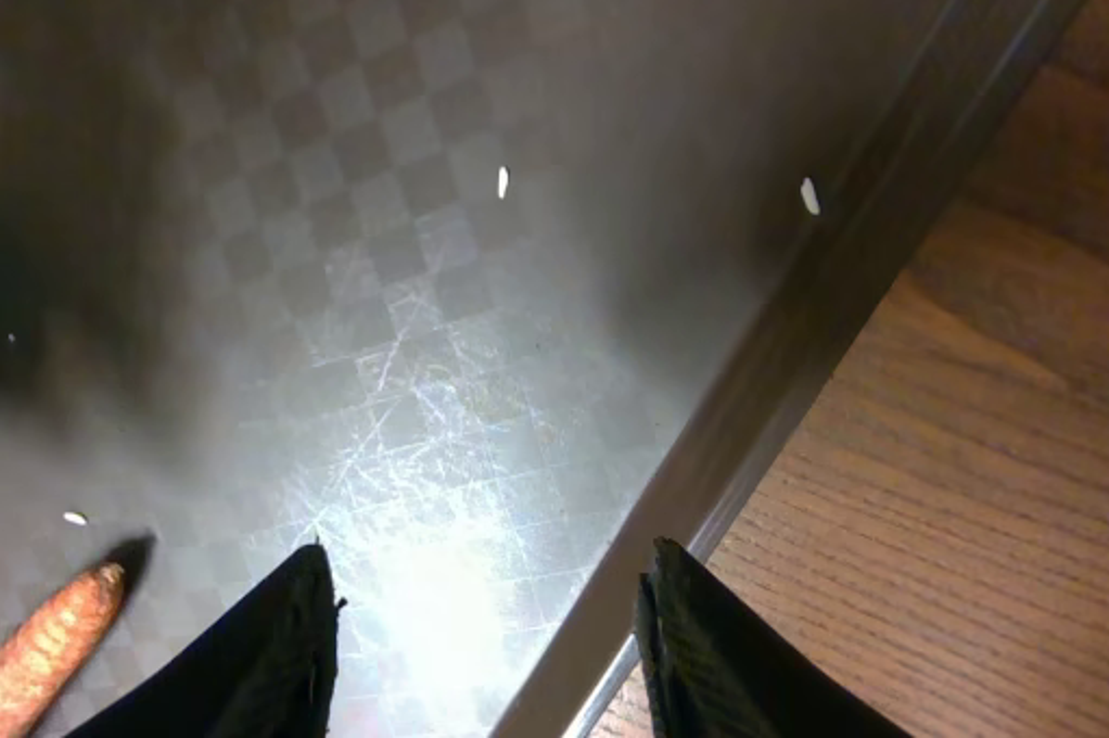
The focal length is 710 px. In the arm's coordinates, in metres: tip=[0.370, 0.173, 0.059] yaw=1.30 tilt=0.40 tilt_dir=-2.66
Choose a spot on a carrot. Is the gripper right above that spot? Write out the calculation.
Carrot: pixel (29, 650)
Going straight down, the gripper lands at: (559, 457)
Gap right in the picture ≈ -0.147 m
Gap up in the picture ≈ -0.066 m
Picture right, in the arm's axes = (cos(yaw), sin(yaw)) = (cos(1.30), sin(1.30)) = (0.267, 0.964)
Picture up, in the arm's axes = (-sin(yaw), cos(yaw)) = (-0.964, 0.267)
Move = gap right * picture right + gap up * picture up = -0.147 * (0.267, 0.964) + (-0.066) * (-0.964, 0.267) = (0.024, -0.159) m
Goal = tip + move = (0.370, 0.173) + (0.024, -0.159) = (0.394, 0.014) m
Length of the move = sqrt(0.024^2 + (-0.159)^2) = 0.161 m
Lined up (within 0.02 m)? 0.161 >= 0.02, so no
